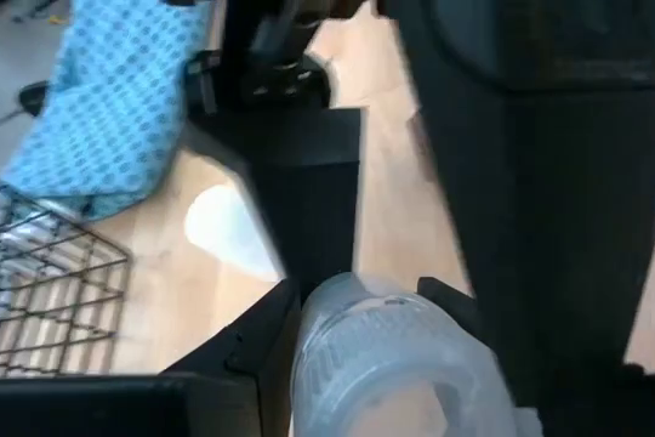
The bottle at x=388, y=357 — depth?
About 6.9 cm.
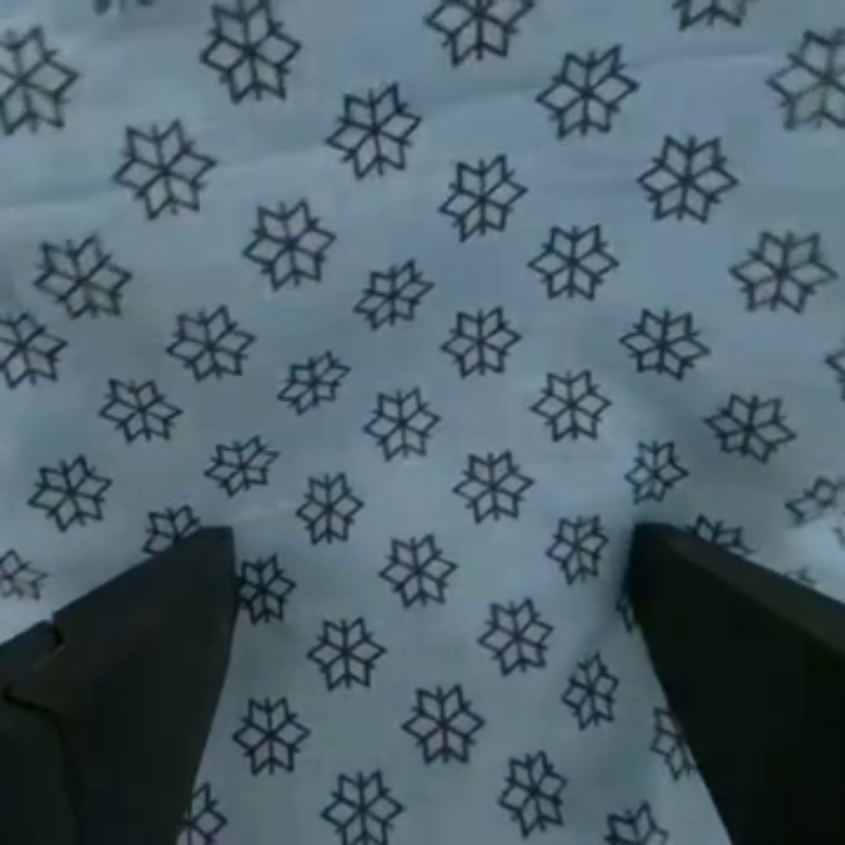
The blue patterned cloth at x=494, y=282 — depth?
About 9.5 cm.
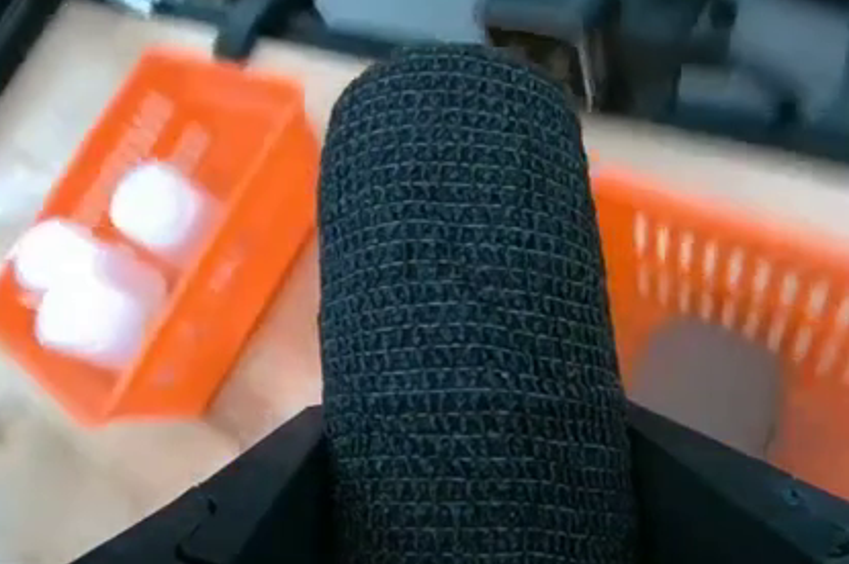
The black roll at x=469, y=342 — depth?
About 8.4 cm.
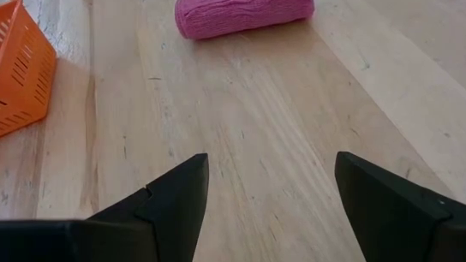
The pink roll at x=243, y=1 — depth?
About 20.6 cm.
